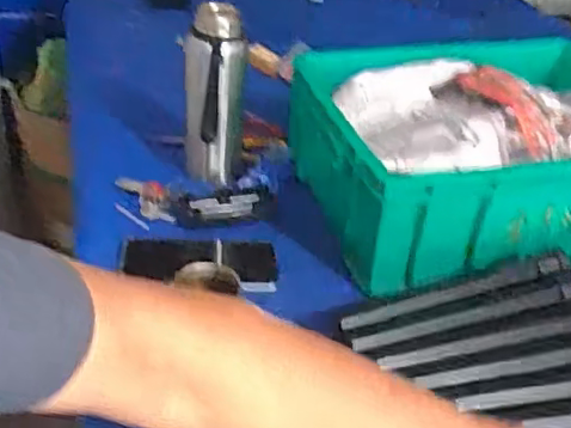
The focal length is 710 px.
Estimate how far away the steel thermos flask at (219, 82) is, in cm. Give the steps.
Opposite edges: (215, 0), (215, 187)
True span ≈ 22.3 cm
Span in pixels = 187 − 0 = 187 px
Distance from the camera = focal length × true span ÷ span in pixels = 710 × 22.3 ÷ 187 = 84.7 cm
